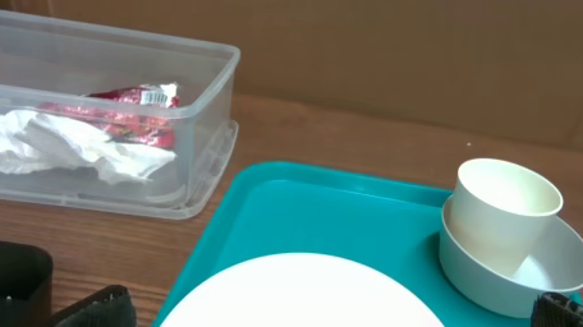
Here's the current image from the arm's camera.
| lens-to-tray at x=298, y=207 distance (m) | 0.394 |
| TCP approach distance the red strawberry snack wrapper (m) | 0.227 |
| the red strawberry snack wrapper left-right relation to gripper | left |
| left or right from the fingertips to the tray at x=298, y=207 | left |
